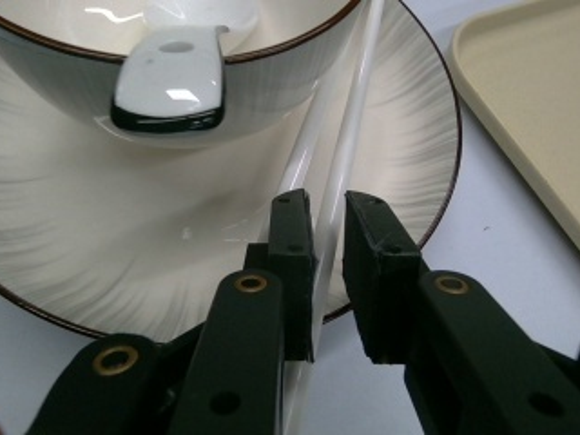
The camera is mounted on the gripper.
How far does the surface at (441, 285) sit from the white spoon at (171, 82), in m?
I'd say 0.057 m.

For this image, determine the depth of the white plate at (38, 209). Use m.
The depth is 0.131 m.

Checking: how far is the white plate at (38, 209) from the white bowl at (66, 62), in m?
Approximately 0.070 m.

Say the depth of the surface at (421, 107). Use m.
It's roughly 0.157 m from the lens.

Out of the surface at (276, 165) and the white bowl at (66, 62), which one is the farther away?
The surface at (276, 165) is further.

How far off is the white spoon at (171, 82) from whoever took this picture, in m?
Depth: 0.062 m.

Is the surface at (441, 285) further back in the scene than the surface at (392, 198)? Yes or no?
no

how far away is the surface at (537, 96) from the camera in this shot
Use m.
0.194 m from the camera.

